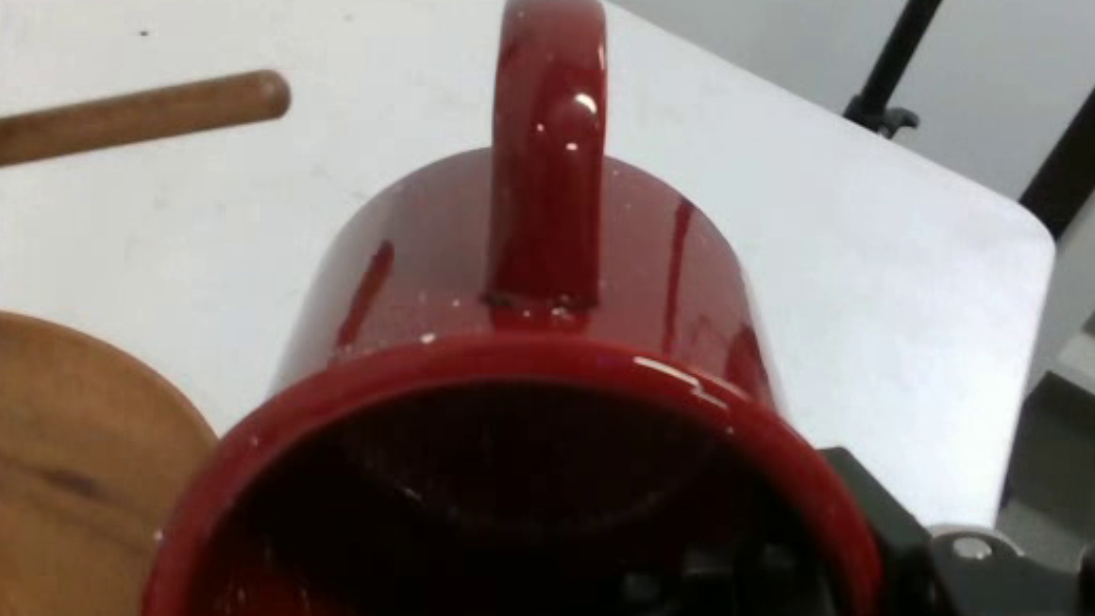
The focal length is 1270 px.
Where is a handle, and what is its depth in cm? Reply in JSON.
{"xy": [551, 45], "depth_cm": 13.9}
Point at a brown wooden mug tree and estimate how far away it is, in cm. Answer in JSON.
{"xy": [60, 448], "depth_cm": 34.5}
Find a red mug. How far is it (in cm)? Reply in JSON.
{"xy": [520, 406], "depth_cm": 22.4}
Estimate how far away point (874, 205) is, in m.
0.58
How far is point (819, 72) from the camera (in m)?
1.03
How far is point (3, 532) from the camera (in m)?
0.32
